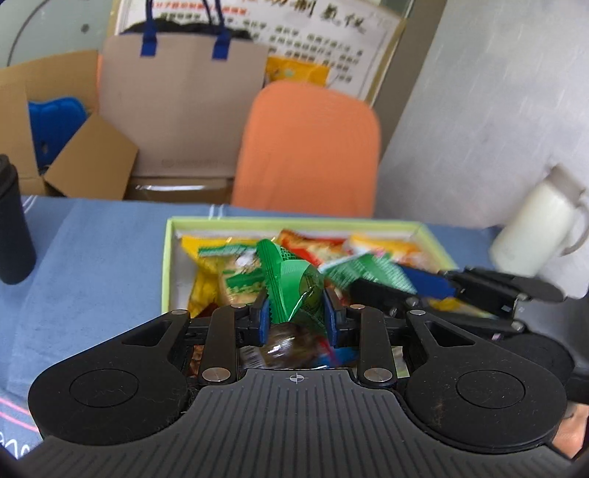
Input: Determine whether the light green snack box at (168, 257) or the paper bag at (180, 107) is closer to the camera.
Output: The light green snack box
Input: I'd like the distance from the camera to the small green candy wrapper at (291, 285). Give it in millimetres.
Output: 135 millimetres
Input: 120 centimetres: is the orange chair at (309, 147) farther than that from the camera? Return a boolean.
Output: False
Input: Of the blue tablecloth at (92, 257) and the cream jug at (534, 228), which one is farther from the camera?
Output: The cream jug
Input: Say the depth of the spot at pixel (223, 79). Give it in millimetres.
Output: 577 millimetres
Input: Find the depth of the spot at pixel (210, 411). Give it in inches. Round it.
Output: 2 inches
